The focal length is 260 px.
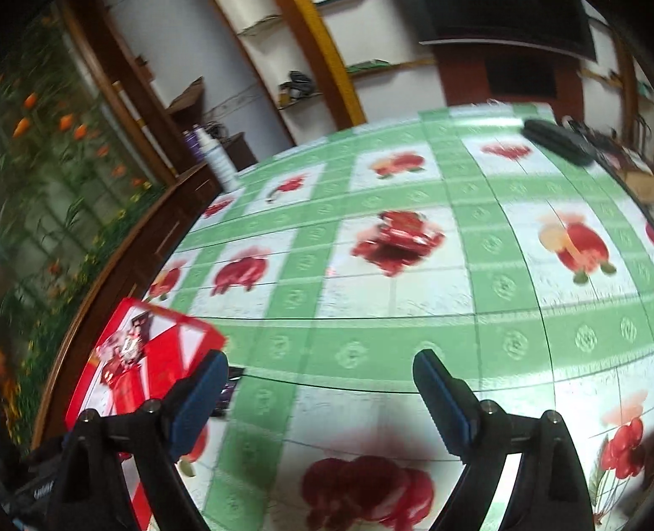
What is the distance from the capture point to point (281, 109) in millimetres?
1186

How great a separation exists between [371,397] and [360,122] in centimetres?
144.0

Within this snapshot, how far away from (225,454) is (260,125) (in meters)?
1.713

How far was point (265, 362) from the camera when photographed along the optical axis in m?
0.213

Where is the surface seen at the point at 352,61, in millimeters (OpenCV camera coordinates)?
(145, -1117, 1072)

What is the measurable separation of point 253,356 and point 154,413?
16.7cm

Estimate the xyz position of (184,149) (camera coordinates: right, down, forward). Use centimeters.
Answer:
(-82.5, -70.1, 124.0)

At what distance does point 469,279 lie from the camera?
0.194m

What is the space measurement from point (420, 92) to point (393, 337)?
4.817 ft

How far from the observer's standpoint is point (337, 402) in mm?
166

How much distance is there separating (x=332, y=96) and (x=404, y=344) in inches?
54.94

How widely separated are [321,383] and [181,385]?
0.124m

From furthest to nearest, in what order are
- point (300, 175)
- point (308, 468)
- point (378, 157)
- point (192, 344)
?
1. point (300, 175)
2. point (378, 157)
3. point (192, 344)
4. point (308, 468)

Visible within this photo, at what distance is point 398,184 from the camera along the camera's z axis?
327mm

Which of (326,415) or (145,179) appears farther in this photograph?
(145,179)

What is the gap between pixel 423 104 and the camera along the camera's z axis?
1177 millimetres

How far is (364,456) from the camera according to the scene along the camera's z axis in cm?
13.3

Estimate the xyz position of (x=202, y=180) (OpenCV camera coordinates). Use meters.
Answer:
(-0.685, -0.484, 1.266)

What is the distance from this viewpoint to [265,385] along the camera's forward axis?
196mm

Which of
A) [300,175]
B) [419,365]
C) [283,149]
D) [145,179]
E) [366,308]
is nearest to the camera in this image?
[419,365]

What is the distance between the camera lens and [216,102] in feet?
4.397

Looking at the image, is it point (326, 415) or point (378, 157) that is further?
point (378, 157)

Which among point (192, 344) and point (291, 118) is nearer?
point (192, 344)
